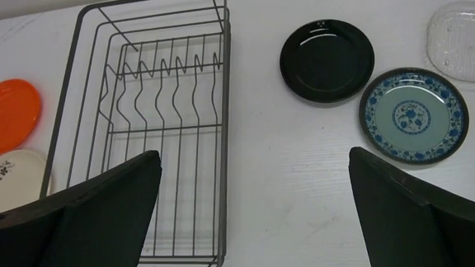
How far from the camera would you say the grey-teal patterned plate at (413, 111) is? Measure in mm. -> 488 millimetres
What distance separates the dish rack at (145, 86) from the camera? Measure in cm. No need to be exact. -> 59 centimetres
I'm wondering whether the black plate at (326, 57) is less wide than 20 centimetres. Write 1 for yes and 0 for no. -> 1
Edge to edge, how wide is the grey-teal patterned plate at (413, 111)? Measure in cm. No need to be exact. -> 15 centimetres
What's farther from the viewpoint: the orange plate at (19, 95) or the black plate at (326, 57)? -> The orange plate
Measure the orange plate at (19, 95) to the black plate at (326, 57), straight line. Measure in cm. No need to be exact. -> 59 centimetres
